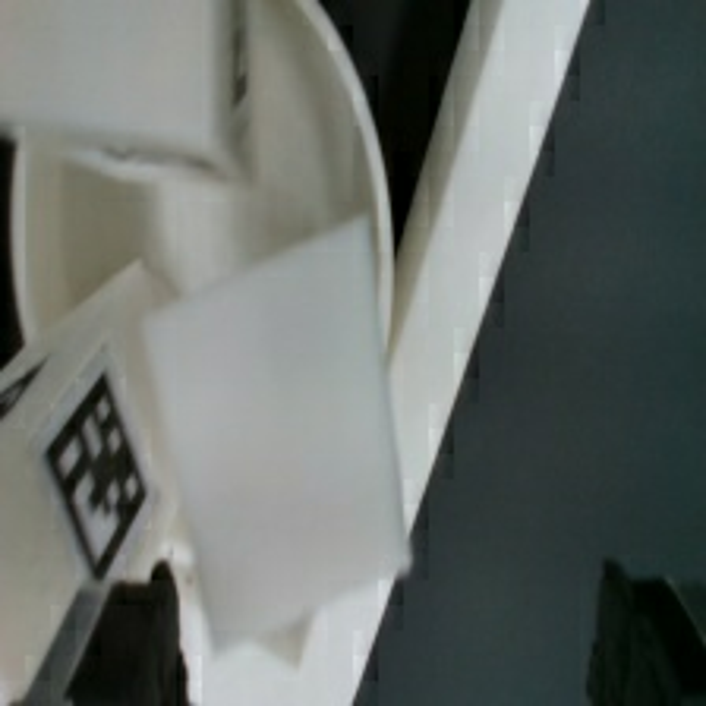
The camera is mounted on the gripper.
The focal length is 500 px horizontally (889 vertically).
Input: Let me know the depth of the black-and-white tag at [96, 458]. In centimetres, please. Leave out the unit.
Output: 11.6
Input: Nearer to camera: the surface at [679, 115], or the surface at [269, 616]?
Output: surface at [269, 616]
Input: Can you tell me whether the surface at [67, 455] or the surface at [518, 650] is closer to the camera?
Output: surface at [67, 455]
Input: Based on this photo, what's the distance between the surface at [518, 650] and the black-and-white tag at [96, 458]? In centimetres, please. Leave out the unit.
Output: 16.6
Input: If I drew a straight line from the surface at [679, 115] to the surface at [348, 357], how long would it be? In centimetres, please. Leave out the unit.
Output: 14.6
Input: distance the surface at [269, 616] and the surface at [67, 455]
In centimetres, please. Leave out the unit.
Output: 5.3
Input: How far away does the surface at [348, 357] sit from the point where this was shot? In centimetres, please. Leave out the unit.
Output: 8.1
